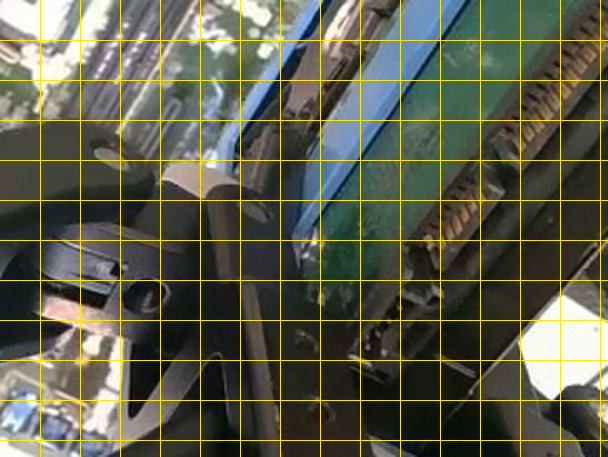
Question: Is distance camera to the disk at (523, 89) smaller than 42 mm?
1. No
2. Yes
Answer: 1

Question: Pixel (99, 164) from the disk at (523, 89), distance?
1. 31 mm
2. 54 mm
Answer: 2

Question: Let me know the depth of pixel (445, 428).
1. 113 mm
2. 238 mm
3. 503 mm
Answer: 1

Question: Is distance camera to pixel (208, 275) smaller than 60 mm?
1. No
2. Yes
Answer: 1

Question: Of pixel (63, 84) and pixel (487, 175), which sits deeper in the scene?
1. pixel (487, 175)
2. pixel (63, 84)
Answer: 2

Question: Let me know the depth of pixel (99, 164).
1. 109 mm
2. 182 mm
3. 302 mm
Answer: 1

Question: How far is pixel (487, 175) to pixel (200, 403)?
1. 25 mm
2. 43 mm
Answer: 2

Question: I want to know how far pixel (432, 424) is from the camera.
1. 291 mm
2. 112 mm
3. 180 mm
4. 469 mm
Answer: 2

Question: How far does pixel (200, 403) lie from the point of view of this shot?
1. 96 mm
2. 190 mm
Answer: 1

